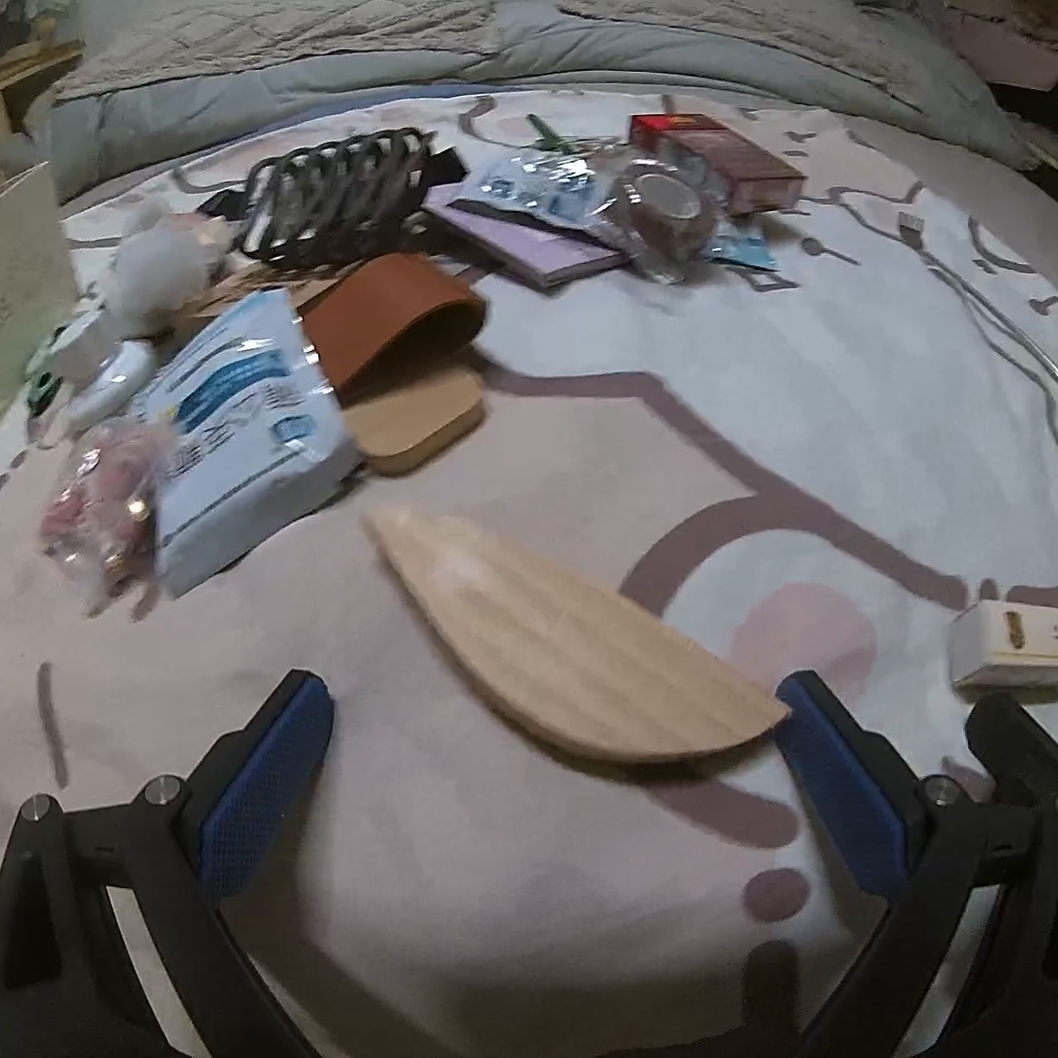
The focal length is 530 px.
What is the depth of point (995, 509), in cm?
13.6
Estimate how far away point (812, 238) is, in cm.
23.3
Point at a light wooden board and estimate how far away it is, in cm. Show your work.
Location: (560, 653)
Edges: (523, 726), (593, 584)
Span in the image = sqrt((593 - 523)^2 + (726 - 584)^2) = 158 px
True span: about 3.2 cm
Distance from the camera = focal length * true span / span in the image = 530 * 3.2 / 158 = 10.7 cm
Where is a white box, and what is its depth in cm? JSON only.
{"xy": [992, 653], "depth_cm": 9.6}
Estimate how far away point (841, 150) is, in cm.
34.3
